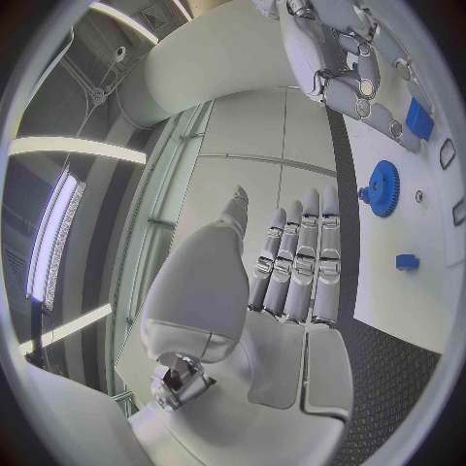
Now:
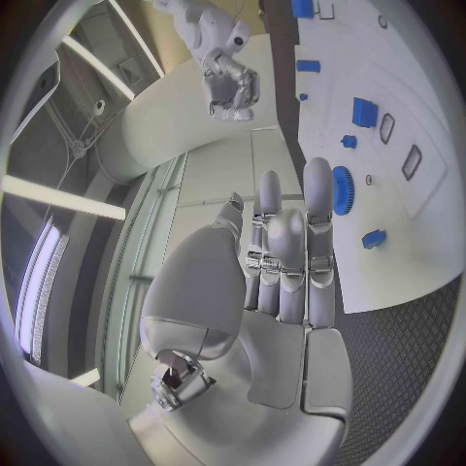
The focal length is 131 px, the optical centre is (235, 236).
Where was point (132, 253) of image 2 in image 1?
[151, 198]
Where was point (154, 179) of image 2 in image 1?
[177, 124]
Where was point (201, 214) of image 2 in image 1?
[223, 166]
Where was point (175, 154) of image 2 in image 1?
[200, 101]
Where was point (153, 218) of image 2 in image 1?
[174, 165]
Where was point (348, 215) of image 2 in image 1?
[386, 219]
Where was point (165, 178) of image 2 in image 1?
[188, 124]
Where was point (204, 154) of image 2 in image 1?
[232, 105]
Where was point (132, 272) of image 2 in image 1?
[150, 215]
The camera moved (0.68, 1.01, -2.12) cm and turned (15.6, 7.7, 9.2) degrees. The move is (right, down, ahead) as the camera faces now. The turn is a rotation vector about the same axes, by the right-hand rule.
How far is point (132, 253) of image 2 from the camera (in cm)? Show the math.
Same point in image 1: (151, 198)
Lens distortion: too large to triangulate
Depth by eye ≈ 160.1 cm
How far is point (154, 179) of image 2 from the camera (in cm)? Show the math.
Same point in image 1: (177, 124)
Lens distortion: too large to triangulate
Depth by eye ≈ 201.3 cm
